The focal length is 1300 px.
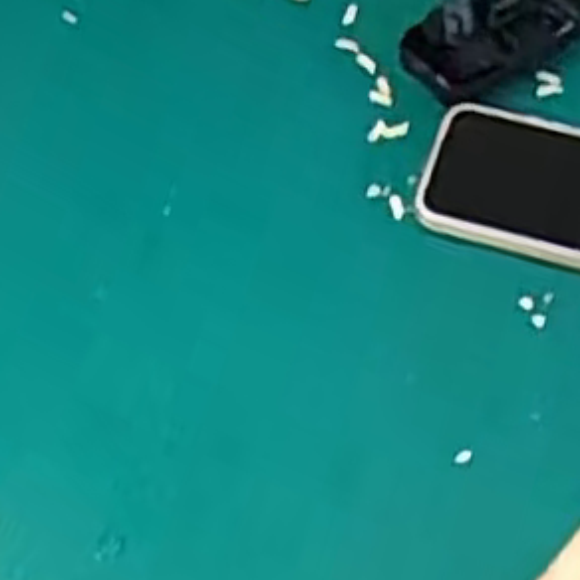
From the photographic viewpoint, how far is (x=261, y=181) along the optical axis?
2.191 ft

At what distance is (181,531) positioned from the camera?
1.867ft

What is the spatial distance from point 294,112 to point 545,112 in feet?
0.429

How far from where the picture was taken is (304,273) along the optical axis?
640mm

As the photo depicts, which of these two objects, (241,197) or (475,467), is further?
(241,197)

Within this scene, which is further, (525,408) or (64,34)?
(64,34)

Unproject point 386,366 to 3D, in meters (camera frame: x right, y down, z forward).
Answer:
(0.045, 0.036, 0.608)

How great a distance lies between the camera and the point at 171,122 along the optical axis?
0.697 meters

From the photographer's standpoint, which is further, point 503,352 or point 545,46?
point 545,46

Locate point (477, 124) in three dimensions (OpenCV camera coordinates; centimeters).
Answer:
(9.6, -8.5, 66.1)

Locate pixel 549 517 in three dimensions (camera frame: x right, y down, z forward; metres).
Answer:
(0.111, 0.097, 0.559)

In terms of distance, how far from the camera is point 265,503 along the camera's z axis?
575mm

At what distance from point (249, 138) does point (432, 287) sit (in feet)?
0.436

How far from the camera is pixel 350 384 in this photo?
1.983 feet

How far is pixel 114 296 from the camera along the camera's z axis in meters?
0.643

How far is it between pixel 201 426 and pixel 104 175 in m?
0.159

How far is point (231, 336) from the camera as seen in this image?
0.626 m

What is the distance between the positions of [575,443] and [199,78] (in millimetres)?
286

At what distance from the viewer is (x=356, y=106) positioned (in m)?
0.686

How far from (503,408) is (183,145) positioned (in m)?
0.220

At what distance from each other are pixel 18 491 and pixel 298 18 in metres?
0.308
